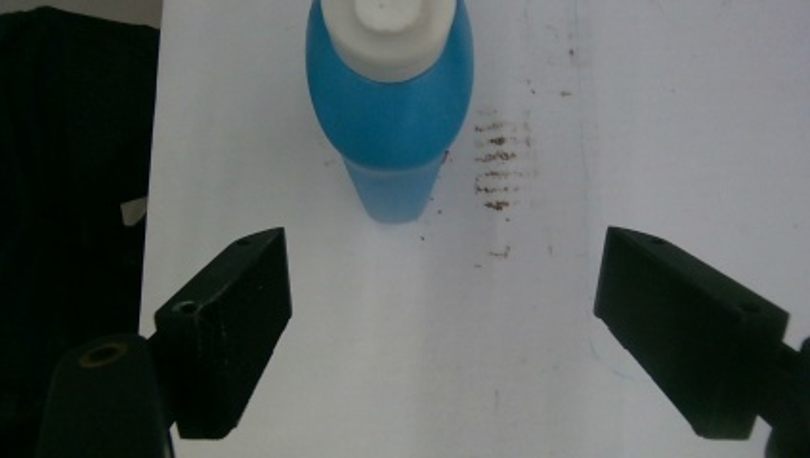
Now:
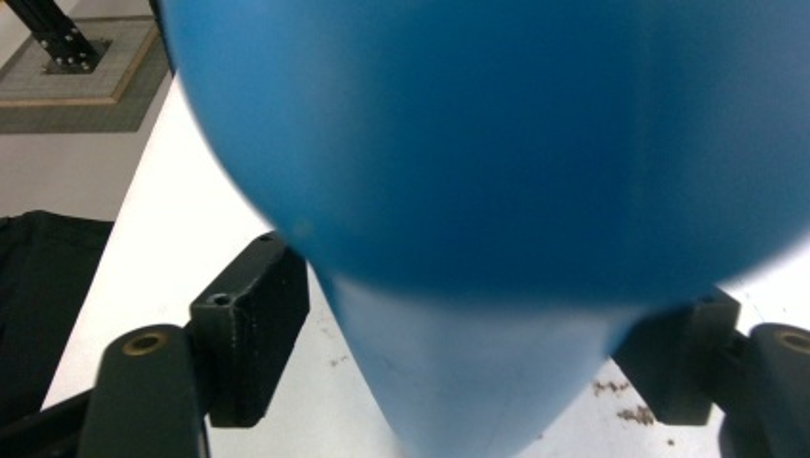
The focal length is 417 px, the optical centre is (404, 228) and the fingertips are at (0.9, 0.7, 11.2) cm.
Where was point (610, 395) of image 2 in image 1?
[483, 195]
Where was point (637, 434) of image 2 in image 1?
[492, 214]
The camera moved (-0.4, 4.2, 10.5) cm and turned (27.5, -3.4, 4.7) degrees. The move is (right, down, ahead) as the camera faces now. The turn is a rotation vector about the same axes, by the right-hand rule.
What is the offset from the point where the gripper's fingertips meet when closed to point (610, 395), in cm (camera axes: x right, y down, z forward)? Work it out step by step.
Match in image 1: (483, 195)
Lens distortion: small
Corrected for the turn = (483, 195) rotated by (-27.5, 3.4, -4.7) degrees = (522, 397)
Parallax in x = 522 - 610 = -88 px
Pixels from centre = 522 - 404 = 118 px
Depth = (focal length × move right - pixels from centre × move ahead) / parallax = (417 × (-0.4) - 118 × 10.5) / (-88) = (-166.8 - 1239) / (-88) = -1405.8 / (-88) = 16.0 cm
Right of the camera = (x - centre x) × depth / focal length = (610 - 404) × 16.0 / 417 = 7.9 cm
Down from the camera = (y - centre y) × depth / focal length = (395 - 228) × 16.0 / 417 = 6.4 cm
From the fingertips = (right, down, depth) - fingertips = (7.9, 6.4, 16.0) - (0.9, 0.7, 11.2) = (7.0, 5.7, 4.8) cm
Would closing now pinch that exact spot? no
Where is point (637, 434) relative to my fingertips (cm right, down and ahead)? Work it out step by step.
Match in image 1: (492, 214)
Lens distortion: small
Corrected for the turn = (492, 214) rotated by (-27.5, 3.4, -4.7) degrees = (537, 419)
Parallax in x = 537 - 637 = -100 px
Pixels from centre = 537 - 404 = 133 px
Depth = (focal length × move right - pixels from centre × move ahead) / parallax = (417 × (-0.4) - 133 × 10.5) / (-100) = (-166.8 - 1396.5) / (-100) = -1563.3 / (-100) = 15.6 cm
Right of the camera ≈ 8.8 cm
Down from the camera ≈ 7.8 cm
From the fingertips = (right, down, depth) - fingertips = (8.8, 7.8, 15.6) - (0.9, 0.7, 11.2) = (7.9, 7.1, 4.4) cm
Would closing now pinch that exact spot? no
